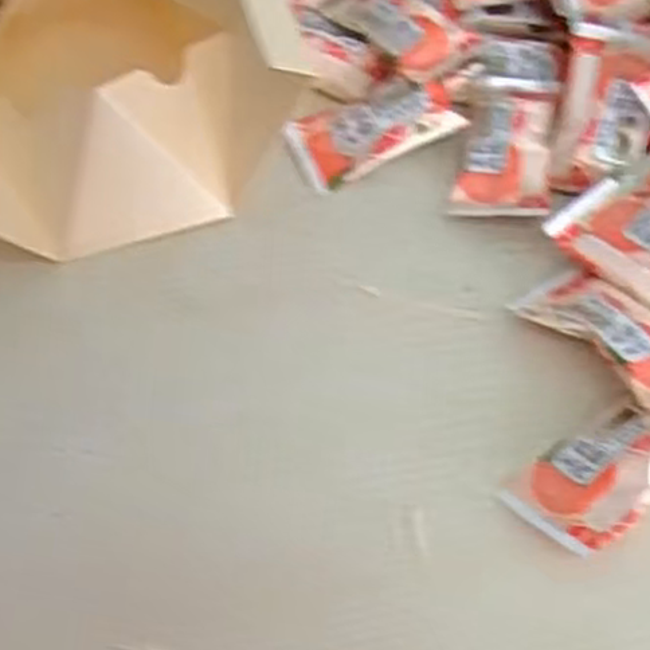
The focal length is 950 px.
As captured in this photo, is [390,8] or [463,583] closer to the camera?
[463,583]

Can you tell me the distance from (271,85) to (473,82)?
87 millimetres

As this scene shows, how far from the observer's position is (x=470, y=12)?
448mm

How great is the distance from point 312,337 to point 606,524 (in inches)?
5.03

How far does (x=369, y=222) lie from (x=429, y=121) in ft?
0.162

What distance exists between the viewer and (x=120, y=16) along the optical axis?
17.16 inches

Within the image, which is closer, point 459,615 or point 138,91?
point 459,615

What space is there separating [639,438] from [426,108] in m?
0.168

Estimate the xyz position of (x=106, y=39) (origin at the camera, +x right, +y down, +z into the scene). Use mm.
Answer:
(-93, -119, 432)

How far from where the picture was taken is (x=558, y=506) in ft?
1.004

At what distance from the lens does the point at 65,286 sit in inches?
15.17

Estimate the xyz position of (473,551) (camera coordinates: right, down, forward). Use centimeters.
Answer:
(4.9, 7.5, 30.5)

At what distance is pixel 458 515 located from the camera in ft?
1.027

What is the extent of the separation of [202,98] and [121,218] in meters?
0.056

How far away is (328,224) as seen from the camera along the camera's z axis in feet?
1.298

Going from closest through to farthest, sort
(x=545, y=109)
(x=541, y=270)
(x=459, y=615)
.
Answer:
(x=459, y=615) → (x=541, y=270) → (x=545, y=109)

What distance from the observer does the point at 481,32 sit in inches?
17.47

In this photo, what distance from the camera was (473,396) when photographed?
341 mm

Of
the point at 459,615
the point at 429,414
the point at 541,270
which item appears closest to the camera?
the point at 459,615

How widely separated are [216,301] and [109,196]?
5.8 cm

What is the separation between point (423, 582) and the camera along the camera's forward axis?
0.300 meters

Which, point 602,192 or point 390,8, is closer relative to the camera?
point 602,192

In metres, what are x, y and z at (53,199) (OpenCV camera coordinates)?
(-0.110, -0.049, 0.398)
